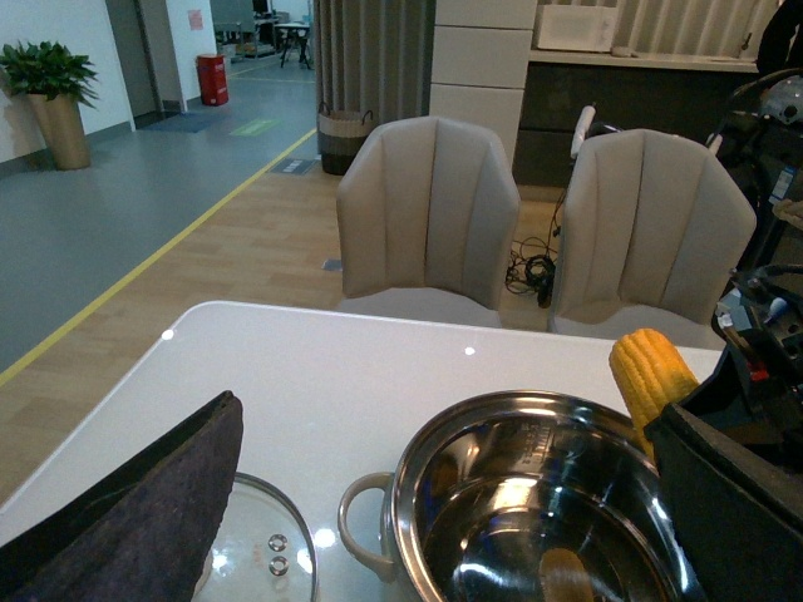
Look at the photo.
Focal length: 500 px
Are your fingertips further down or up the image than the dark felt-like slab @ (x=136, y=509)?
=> up
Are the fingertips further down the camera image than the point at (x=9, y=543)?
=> no
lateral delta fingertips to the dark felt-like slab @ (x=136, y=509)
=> left by 0.045 m
